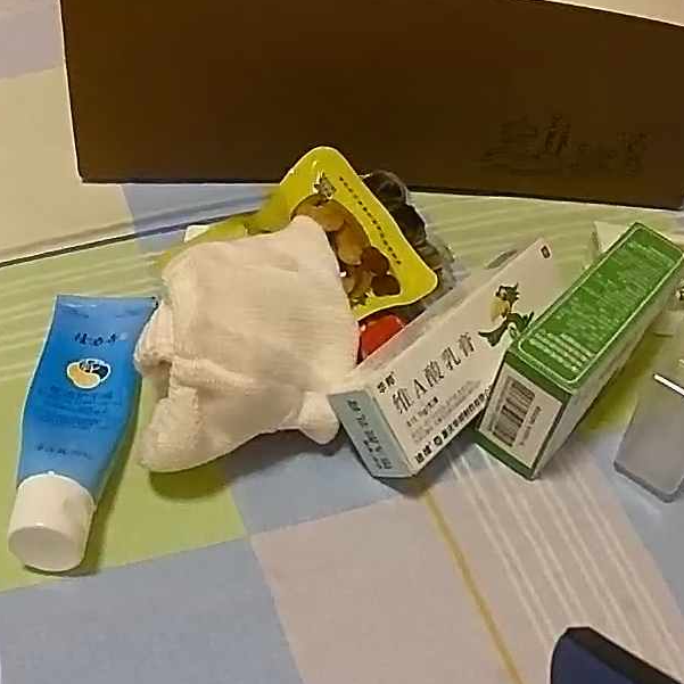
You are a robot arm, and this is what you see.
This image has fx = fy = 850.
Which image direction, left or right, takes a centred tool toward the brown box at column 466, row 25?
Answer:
right
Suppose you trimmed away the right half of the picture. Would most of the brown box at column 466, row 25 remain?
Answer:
no
